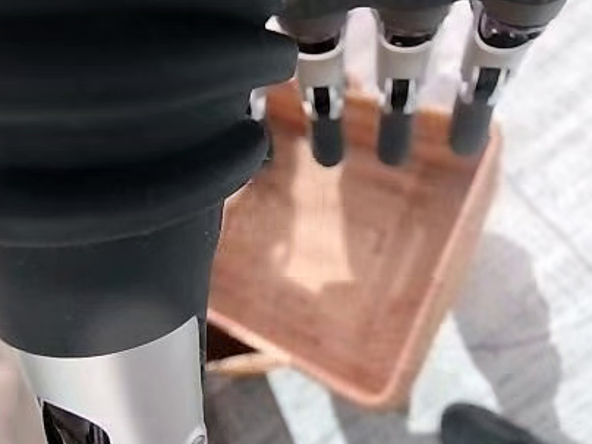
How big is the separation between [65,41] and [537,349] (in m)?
0.62

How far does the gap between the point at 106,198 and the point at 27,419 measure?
48.6 centimetres

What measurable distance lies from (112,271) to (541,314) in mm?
610

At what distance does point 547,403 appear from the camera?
0.52 metres

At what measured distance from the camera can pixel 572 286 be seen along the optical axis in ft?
1.84

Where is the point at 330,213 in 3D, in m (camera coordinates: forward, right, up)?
(0.576, 0.044, 0.011)

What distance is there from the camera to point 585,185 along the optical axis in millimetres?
602

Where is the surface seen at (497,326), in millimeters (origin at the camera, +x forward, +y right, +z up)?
(572, 261, -134)

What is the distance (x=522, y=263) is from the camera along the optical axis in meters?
0.59

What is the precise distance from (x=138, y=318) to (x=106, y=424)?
0.75 inches

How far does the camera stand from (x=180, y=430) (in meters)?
0.08

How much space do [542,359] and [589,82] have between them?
39.7 centimetres

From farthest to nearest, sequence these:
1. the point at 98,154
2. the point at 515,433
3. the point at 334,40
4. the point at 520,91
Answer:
the point at 520,91
the point at 515,433
the point at 334,40
the point at 98,154

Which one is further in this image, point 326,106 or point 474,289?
point 474,289

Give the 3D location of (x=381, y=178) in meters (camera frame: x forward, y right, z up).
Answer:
(0.565, 0.105, 0.053)

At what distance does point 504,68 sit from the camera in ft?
0.49

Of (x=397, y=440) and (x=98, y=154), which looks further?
(x=397, y=440)

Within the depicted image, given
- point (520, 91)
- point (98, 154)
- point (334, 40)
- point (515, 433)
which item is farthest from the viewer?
point (520, 91)

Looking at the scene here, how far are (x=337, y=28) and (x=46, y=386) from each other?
0.362ft

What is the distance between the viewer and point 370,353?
491 mm

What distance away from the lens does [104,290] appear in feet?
0.21

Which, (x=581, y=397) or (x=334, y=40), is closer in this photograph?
(x=334, y=40)

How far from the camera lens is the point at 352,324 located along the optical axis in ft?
1.68
